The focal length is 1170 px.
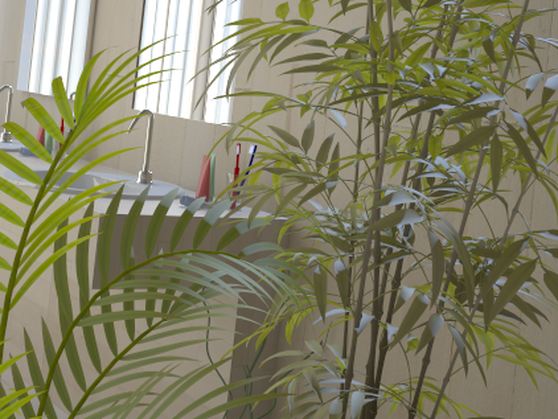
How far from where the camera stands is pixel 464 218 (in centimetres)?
174

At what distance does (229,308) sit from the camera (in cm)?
300

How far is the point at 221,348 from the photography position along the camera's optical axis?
3.02 meters

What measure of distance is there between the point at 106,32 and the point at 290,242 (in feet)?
4.54

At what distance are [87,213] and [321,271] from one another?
0.38 meters

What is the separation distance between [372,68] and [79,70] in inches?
101

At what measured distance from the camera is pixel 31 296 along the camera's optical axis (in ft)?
13.6

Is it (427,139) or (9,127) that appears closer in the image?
(9,127)

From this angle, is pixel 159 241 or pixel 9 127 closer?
pixel 9 127

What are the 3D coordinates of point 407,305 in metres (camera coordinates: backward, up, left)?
(-2.62, -0.21, -0.28)

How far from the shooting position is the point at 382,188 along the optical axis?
174 cm

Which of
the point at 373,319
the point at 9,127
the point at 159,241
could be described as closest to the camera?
the point at 9,127

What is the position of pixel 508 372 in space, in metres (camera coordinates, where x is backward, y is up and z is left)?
(-2.35, -0.32, -0.45)

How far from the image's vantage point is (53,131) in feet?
4.16

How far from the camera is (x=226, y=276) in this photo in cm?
294

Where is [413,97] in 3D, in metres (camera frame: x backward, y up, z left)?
(-1.69, 0.16, -0.19)

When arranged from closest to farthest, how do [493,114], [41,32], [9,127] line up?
1. [9,127]
2. [493,114]
3. [41,32]

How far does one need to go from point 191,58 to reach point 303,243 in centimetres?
83

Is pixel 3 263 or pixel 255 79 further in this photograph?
pixel 255 79

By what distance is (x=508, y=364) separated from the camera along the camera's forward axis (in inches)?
92.5

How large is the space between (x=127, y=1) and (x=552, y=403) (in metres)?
2.21

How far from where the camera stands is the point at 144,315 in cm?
143

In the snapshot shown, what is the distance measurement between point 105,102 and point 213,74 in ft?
6.90
